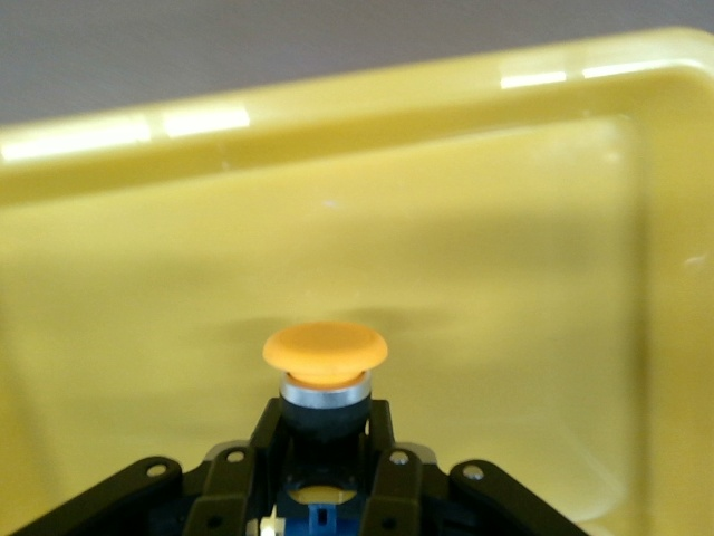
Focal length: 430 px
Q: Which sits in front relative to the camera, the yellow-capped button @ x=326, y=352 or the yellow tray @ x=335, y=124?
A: yellow-capped button
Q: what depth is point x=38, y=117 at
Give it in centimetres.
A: 17
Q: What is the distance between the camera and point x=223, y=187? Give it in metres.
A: 0.18
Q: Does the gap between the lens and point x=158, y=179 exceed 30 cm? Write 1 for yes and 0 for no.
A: 0
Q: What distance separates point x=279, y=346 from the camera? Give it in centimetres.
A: 13
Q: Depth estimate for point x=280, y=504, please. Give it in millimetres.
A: 126
